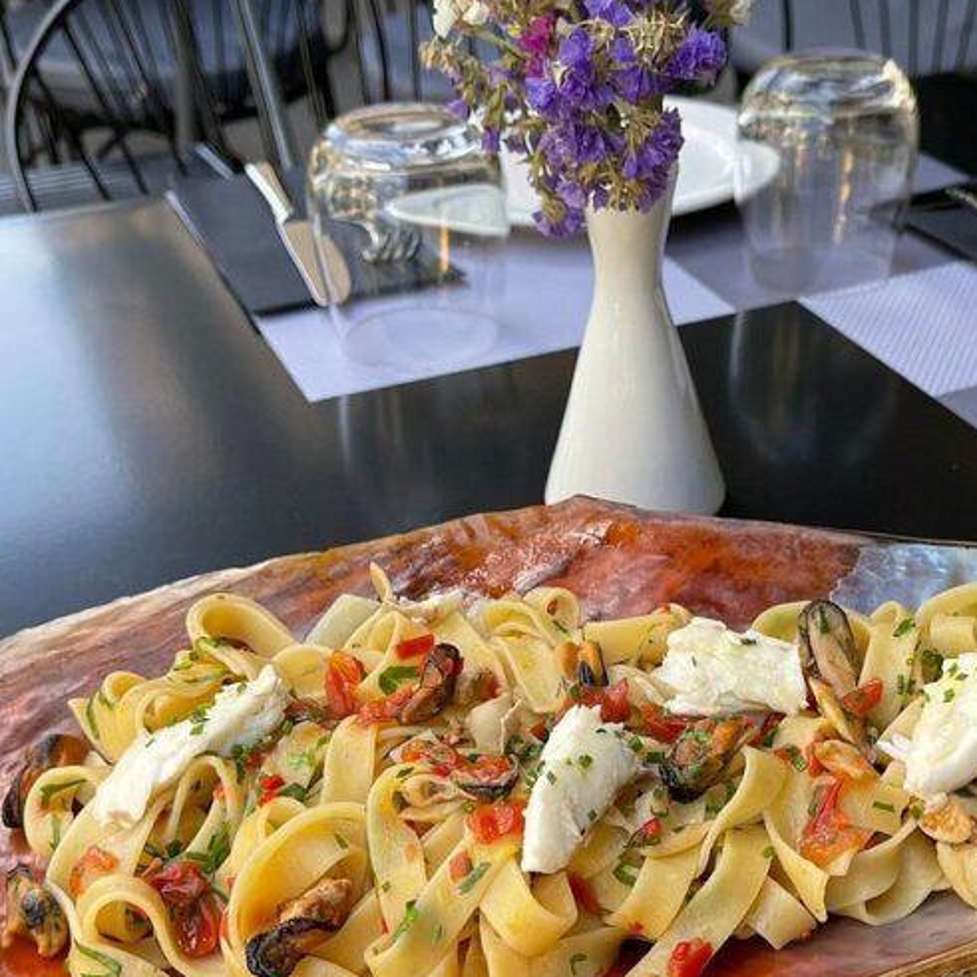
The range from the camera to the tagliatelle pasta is 25.8 inches.
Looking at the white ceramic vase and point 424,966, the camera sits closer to point 424,966.
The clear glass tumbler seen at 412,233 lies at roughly 39.3 inches from the camera.
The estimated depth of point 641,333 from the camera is 33.0 inches.
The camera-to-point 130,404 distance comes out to 37.3 inches.
